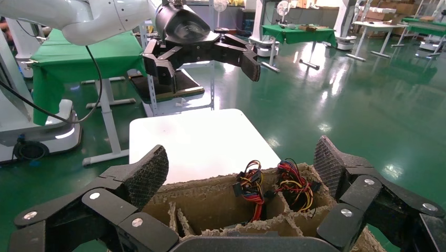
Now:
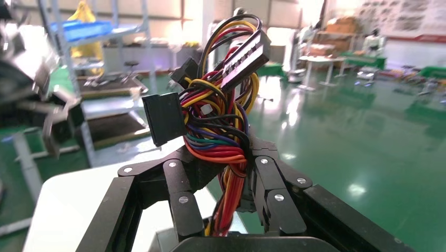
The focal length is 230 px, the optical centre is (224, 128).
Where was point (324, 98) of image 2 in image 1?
[374, 70]
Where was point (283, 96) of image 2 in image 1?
[328, 65]
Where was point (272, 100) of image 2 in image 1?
[317, 67]
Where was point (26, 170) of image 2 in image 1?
[104, 113]
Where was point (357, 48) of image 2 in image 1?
[427, 12]
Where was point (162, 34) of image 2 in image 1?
out of view
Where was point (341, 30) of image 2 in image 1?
out of view
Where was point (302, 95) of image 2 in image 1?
[350, 65]
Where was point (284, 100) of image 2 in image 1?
[329, 69]
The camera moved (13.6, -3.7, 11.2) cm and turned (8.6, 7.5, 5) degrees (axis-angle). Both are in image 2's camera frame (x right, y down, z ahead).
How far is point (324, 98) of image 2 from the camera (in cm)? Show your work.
In image 1: (374, 70)
Lens distortion: small
Without the rotation = (374, 70) rotated by (-8.6, -7.5, -5) degrees = (327, 98)
Parallax in x = 327 - 324 = 3 px, too small to triangulate
Estimated depth: about 425.0 cm
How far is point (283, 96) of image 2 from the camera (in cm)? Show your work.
In image 1: (328, 65)
Lens distortion: small
Without the rotation = (328, 65) rotated by (-8.6, -7.5, -5) degrees = (287, 96)
Parallax in x = 287 - 283 = 4 px, too small to triangulate
Estimated depth: about 444.6 cm
